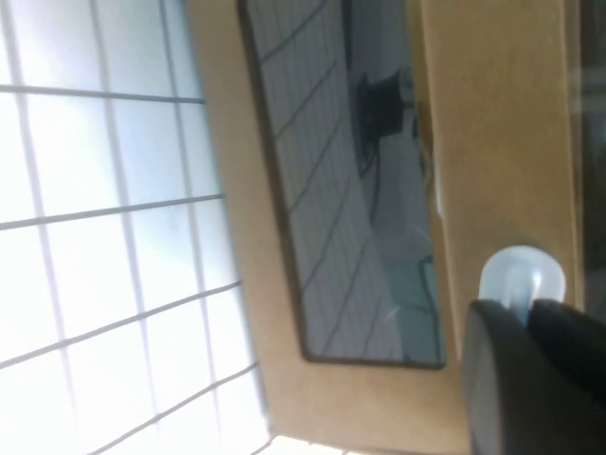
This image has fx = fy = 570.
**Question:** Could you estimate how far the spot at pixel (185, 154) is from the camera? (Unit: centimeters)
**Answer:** 29.1cm.

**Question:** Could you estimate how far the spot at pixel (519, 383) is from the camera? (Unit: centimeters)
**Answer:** 7.2cm.

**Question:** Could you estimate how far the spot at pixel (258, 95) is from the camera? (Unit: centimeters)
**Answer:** 28.2cm.

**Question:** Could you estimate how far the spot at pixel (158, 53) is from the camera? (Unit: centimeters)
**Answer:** 27.8cm.

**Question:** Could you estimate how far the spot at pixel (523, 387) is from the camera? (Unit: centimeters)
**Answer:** 7.1cm.

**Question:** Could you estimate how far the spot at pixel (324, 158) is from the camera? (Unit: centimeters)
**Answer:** 26.8cm.

